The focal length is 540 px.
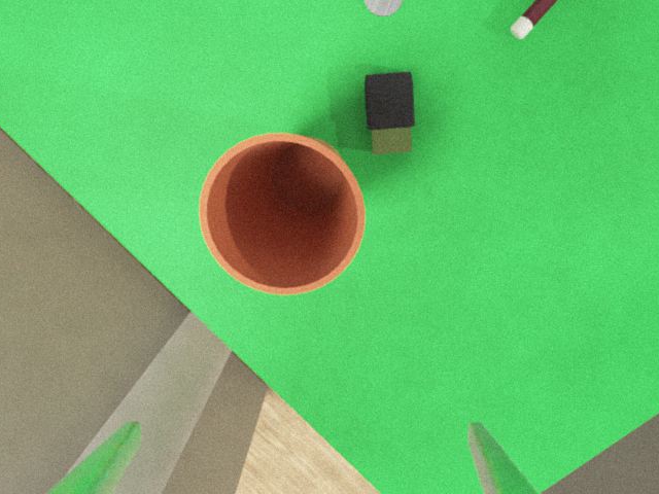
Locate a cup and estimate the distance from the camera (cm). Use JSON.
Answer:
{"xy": [282, 213], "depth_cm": 30.7}

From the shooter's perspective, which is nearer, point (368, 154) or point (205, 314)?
point (368, 154)

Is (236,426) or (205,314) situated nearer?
(205,314)

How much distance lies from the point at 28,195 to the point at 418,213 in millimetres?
783

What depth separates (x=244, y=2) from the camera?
0.977ft

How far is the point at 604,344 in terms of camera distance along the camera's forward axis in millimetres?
342

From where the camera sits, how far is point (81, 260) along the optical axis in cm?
88.5

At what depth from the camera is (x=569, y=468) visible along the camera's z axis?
0.37 m

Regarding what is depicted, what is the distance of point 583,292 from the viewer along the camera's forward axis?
1.094 ft

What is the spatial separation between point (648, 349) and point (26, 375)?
65.0cm

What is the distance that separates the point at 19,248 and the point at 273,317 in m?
0.60

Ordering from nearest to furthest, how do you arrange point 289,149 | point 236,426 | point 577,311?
point 289,149, point 577,311, point 236,426

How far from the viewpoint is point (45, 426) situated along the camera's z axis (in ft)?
2.06

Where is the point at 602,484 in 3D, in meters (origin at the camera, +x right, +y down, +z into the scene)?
(0.327, 0.284, 0.622)

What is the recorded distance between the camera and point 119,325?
84.8cm

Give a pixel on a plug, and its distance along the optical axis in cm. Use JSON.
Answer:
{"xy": [390, 111], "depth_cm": 29.8}

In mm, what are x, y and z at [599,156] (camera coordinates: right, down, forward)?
(161, -54, 309)

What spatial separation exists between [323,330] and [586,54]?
228mm

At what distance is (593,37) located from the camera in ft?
0.96
